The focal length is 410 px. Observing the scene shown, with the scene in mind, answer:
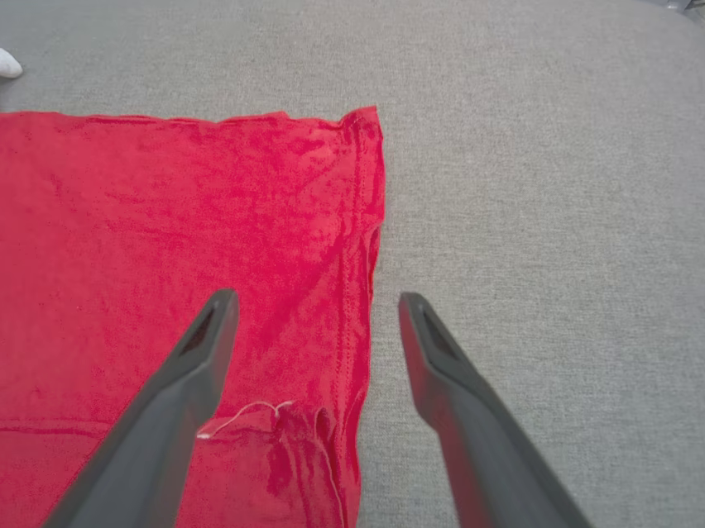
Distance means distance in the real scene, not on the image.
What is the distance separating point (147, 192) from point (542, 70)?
289mm

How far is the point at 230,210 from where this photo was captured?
232 mm

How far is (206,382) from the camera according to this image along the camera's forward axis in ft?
0.260

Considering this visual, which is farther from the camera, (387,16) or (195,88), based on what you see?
(387,16)

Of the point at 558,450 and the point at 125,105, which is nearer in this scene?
the point at 558,450

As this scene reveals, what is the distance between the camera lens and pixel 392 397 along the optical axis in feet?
0.656

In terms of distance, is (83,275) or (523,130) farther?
(523,130)

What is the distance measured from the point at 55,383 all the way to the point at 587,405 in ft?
0.863

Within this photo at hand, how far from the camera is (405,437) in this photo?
0.636ft

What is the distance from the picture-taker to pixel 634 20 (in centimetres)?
36.5

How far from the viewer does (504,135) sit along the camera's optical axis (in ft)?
0.905

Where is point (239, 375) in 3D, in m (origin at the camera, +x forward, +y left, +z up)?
(0.194, 0.055, -0.055)

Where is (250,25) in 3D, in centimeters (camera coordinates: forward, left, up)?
(32.1, 8.3, 19.6)

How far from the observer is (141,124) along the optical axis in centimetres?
25.2

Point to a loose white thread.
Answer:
(203,435)

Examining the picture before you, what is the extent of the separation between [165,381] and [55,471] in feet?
0.543

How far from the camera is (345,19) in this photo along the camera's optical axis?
0.331 m

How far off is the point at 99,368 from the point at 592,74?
0.378m
